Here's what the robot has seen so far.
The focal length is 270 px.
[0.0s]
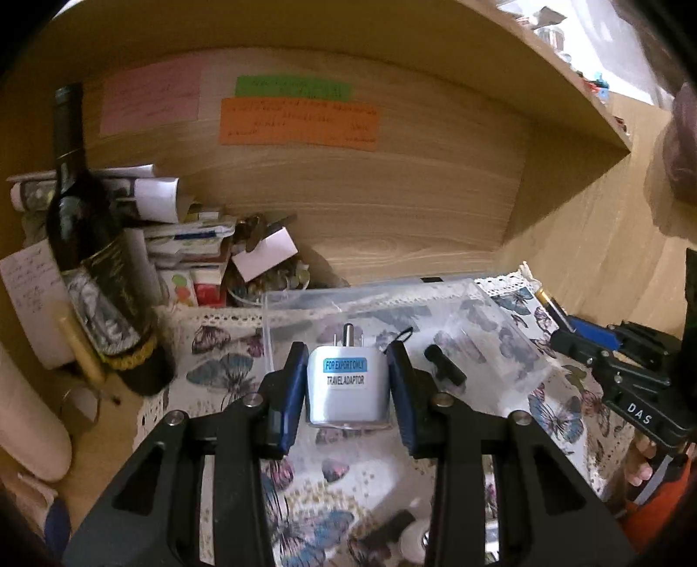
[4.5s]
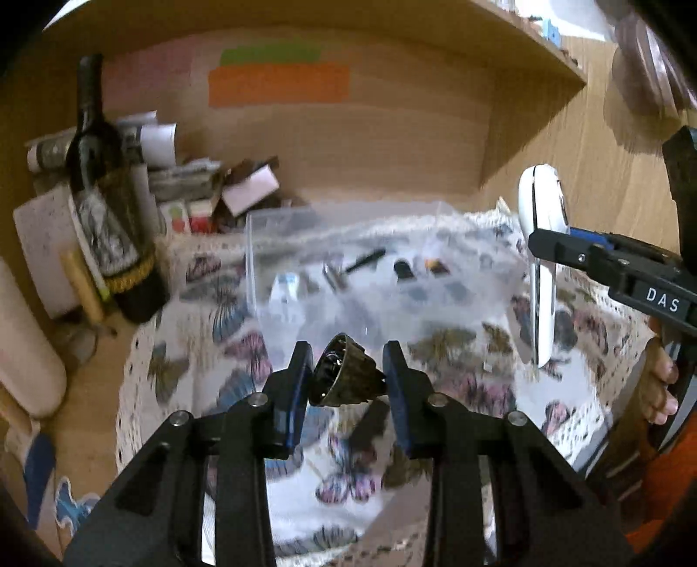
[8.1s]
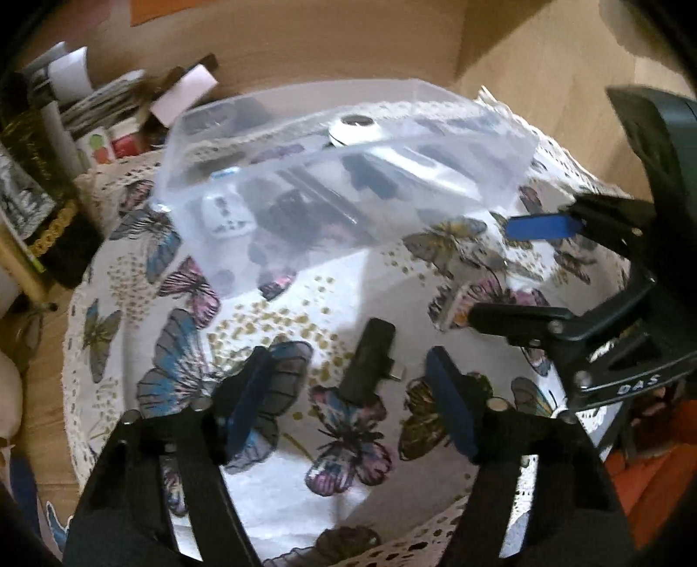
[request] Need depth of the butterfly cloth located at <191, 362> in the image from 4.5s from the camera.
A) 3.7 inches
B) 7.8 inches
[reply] B)
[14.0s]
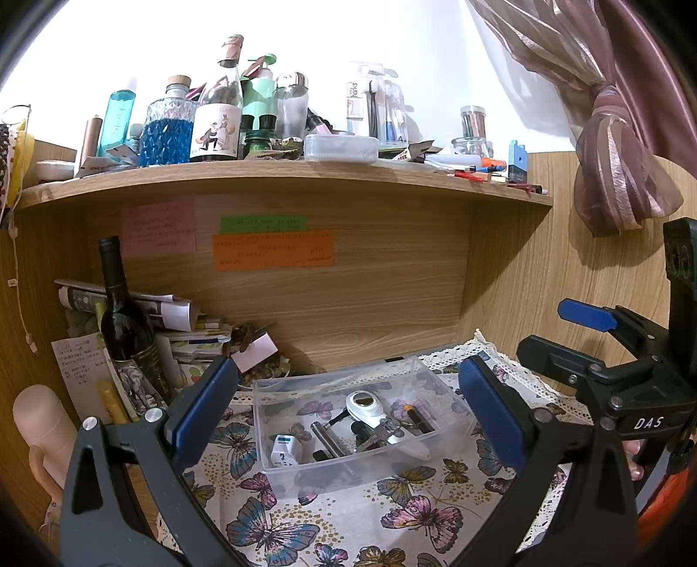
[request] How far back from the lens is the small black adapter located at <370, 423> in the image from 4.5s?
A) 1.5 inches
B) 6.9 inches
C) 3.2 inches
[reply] B)
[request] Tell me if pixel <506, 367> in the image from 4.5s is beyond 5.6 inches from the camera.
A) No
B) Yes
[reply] B)
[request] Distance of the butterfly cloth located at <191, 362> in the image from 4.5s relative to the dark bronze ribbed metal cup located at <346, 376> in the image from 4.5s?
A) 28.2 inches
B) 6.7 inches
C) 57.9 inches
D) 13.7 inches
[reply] B)
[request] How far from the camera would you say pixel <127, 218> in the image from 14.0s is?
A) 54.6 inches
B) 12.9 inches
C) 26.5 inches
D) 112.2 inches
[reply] B)
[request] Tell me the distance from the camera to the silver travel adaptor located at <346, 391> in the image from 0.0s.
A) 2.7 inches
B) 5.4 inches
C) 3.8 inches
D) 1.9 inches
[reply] C)
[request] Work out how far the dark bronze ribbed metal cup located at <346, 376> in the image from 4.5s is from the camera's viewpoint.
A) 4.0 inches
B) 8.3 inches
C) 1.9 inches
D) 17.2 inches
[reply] A)
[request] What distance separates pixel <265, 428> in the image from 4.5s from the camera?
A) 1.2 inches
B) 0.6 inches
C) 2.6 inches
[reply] C)
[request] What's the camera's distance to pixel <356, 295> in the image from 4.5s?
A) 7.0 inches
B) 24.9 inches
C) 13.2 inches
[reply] A)
